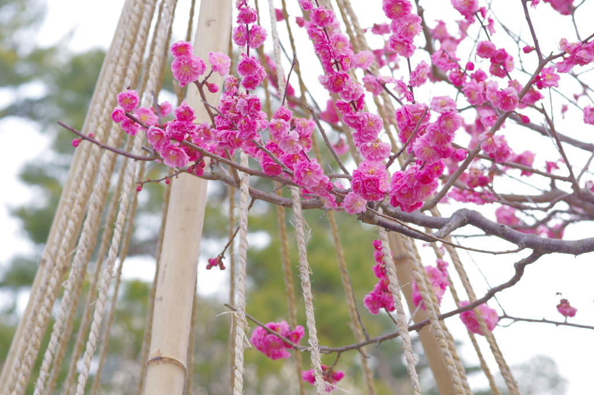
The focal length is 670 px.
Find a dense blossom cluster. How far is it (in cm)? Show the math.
Position in the image: (381, 286)
Edge pixels: (378, 313), (379, 240)
Apparent span = √((379 − 378)² + (313 − 240)²) = 73 px
Real span ≈ 8.0 cm
Distance = focal length × real span / apparent span = 670 × 8.0 / 73 = 73.4 cm
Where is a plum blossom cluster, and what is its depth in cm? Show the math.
Position in the image: (424, 149)
Edge pixels: (406, 212), (441, 96)
Apparent span = √((441 − 406)² + (212 − 96)²) = 121 px
Real span ≈ 9.6 cm
Distance = focal length × real span / apparent span = 670 × 9.6 / 121 = 53.2 cm
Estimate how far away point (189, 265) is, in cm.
66.7
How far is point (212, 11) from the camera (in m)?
0.788
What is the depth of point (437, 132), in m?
0.510
